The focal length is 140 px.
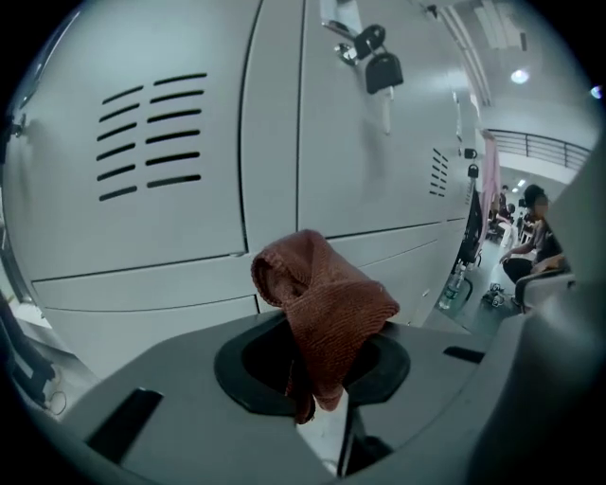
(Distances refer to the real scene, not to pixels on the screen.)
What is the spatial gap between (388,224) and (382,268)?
42 millimetres

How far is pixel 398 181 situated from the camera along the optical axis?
9.4cm

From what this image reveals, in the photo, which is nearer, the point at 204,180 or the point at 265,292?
the point at 204,180

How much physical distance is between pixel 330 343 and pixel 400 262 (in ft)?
0.379

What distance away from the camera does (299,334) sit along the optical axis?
0.073 m

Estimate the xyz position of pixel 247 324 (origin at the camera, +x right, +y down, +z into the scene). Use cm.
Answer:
(-3.3, 4.8, 7.3)

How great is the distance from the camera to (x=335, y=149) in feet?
0.220

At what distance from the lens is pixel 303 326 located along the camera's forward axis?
0.073 metres

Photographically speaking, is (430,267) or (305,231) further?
(430,267)

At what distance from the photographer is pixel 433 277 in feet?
0.762

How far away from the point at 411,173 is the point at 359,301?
113mm

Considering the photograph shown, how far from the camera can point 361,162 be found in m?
0.076

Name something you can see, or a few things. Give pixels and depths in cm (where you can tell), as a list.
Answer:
- locker doors [143, 190]
- key [381, 71]
- seated person [543, 242]
- reddish-brown cloth [322, 314]: 7.2 cm

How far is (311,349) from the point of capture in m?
0.071

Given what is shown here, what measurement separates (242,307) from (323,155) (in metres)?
0.096

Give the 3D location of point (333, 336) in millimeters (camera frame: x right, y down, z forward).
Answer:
(16, 52, 69)

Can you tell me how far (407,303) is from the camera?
204 millimetres

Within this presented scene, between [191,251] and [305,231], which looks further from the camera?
[305,231]
